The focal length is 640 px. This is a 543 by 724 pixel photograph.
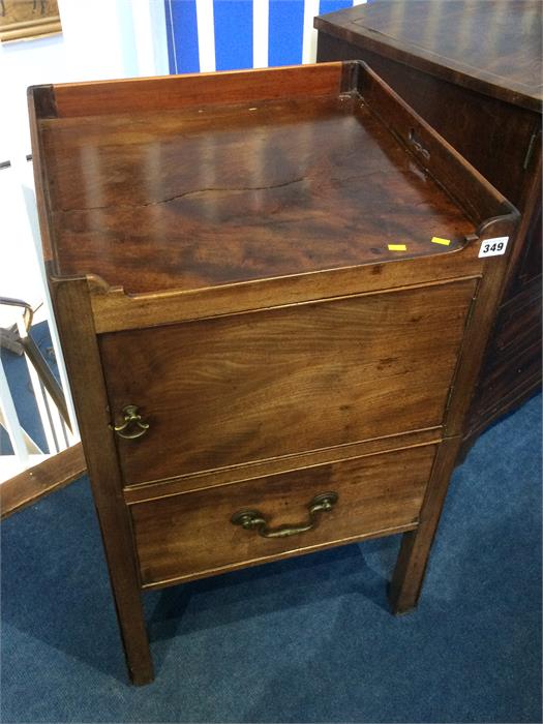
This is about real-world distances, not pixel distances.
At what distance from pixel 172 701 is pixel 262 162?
856 mm

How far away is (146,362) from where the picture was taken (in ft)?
2.22

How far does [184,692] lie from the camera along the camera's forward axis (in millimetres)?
1062

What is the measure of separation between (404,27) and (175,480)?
892mm

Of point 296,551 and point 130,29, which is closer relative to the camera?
point 296,551

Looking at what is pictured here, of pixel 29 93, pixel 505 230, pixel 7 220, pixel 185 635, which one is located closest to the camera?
pixel 505 230

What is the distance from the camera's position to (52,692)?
1057mm

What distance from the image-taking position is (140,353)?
2.19 feet

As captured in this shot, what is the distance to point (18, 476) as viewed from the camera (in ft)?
4.58

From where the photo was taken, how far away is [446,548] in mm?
1288

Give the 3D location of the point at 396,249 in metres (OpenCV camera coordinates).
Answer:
(0.14, -0.12, 0.69)

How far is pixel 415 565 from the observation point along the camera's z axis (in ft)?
3.51

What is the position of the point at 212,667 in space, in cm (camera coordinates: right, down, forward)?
(-10, 52, 109)

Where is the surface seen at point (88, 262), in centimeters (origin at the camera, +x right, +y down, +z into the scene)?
(-19, -10, 67)

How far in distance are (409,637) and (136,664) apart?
0.47m

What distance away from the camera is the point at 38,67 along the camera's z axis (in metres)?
1.77

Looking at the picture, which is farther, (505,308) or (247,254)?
(505,308)

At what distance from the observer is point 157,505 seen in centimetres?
82

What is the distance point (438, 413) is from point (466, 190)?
0.29 m

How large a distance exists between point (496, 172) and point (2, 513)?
1.14m

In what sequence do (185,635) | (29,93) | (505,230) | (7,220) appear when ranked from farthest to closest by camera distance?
(7,220), (185,635), (29,93), (505,230)

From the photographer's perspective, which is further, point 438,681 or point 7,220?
point 7,220

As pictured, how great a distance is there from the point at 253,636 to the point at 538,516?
65 cm
